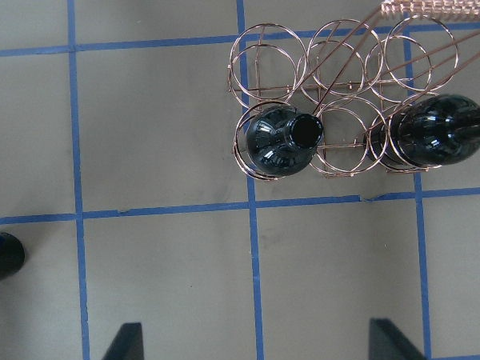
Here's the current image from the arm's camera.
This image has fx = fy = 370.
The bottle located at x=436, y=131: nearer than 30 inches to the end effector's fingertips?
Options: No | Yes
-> Yes
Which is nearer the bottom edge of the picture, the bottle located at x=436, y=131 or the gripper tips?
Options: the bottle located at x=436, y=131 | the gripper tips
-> the gripper tips
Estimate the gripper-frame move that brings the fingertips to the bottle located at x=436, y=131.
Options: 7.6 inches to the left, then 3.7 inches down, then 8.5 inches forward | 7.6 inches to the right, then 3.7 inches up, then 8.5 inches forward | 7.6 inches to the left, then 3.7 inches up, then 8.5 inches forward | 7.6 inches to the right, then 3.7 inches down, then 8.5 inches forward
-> 7.6 inches to the right, then 3.7 inches up, then 8.5 inches forward
